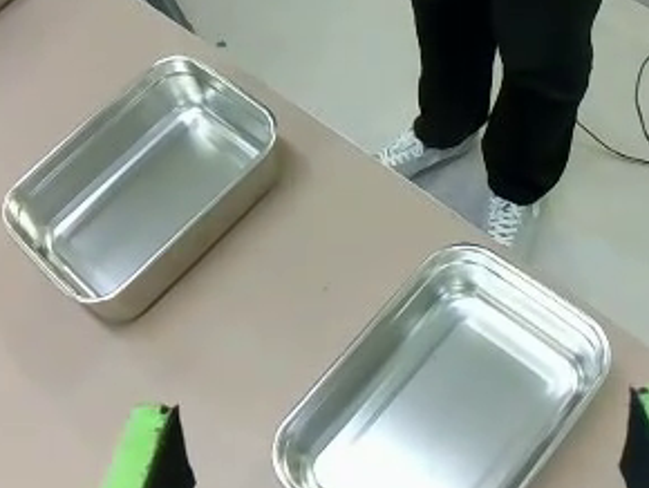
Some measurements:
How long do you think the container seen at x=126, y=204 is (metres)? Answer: About 0.191 metres
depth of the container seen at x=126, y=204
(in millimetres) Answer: About 586 millimetres
